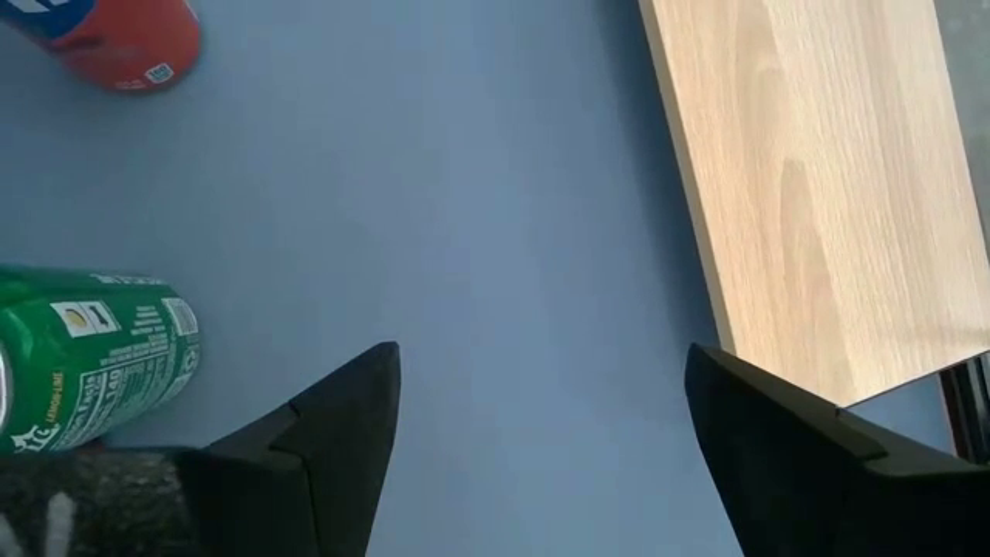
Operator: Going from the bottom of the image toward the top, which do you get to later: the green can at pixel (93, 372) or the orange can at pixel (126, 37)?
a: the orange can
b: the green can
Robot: a
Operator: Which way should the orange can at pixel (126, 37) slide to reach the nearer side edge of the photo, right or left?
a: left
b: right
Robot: a
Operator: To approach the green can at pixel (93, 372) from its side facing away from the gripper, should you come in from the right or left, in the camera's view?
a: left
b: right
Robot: a
